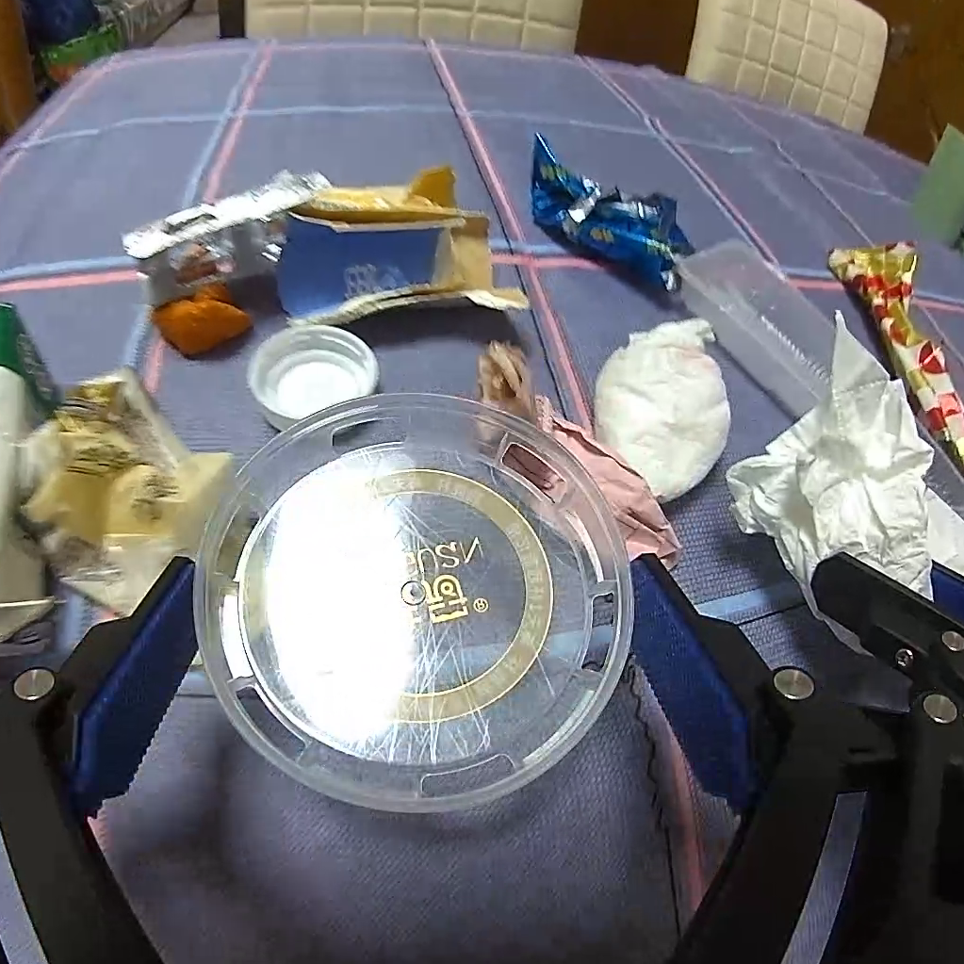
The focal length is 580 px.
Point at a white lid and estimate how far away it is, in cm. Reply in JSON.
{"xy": [302, 371], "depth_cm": 17.7}
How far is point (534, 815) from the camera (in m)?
0.116
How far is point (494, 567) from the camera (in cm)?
10.9
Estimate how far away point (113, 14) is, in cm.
213.3
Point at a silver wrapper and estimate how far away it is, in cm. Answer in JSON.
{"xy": [229, 239], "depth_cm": 18.4}
